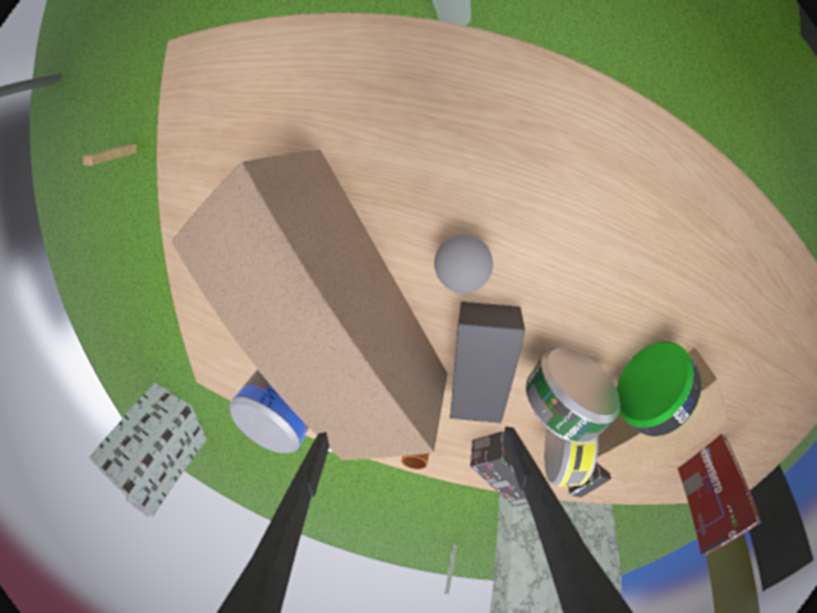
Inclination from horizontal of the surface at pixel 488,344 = 0 degrees
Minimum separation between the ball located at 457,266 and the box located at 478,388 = 0.8in
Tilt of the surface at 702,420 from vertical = 90 degrees
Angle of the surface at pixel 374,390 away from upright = 90 degrees
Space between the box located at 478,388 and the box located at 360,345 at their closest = 0.3in
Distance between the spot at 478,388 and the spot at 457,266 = 4.6in
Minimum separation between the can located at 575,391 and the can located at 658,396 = 0.5in
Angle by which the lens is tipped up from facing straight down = 32 degrees
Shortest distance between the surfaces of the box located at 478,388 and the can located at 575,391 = 0.4in
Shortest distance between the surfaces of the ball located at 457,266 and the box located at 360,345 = 1.6in
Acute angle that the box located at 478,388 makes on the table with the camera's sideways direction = 89 degrees
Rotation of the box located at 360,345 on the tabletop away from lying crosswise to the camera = 62 degrees
